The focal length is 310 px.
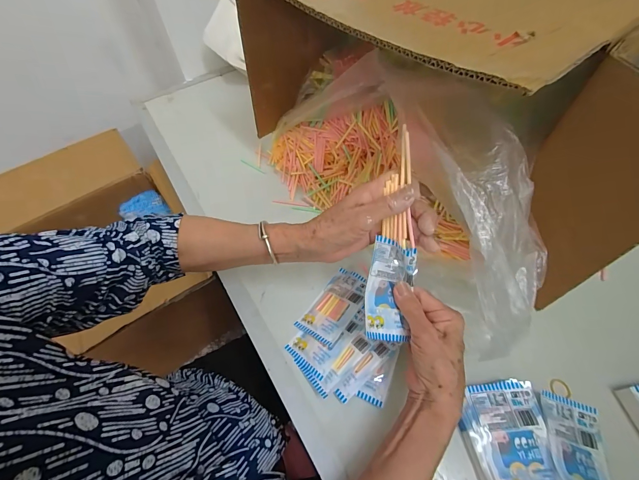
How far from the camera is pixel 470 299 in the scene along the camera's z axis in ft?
1.263

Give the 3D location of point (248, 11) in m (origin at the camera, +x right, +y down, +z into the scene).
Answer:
(-0.096, -0.306, 0.409)

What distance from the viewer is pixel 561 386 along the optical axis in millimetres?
364

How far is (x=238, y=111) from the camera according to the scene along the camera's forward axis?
2.178 ft

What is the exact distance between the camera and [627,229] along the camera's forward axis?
0.268 metres

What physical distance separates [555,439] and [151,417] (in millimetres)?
391

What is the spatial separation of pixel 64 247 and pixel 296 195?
1.094ft

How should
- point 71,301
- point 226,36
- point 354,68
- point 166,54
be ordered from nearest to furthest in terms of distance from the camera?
point 71,301
point 354,68
point 226,36
point 166,54

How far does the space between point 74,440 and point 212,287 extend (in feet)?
1.802

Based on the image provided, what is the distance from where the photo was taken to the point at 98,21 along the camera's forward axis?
29.69 inches

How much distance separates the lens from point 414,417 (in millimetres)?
294

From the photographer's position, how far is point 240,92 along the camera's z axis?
2.315 feet

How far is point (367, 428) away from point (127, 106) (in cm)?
101.5

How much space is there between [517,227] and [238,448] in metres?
0.376

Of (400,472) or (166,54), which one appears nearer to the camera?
(400,472)

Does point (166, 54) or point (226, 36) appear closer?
point (226, 36)

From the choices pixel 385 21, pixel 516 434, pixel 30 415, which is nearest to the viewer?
pixel 30 415

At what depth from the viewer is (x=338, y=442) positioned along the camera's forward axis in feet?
1.149

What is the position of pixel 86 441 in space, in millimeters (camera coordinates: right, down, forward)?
(-157, 135, 212)

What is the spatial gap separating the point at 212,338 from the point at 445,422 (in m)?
0.595

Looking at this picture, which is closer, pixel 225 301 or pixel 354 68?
pixel 354 68

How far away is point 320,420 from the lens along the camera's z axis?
364 millimetres

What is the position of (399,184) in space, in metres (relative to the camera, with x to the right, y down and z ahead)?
(0.080, -0.056, 0.314)
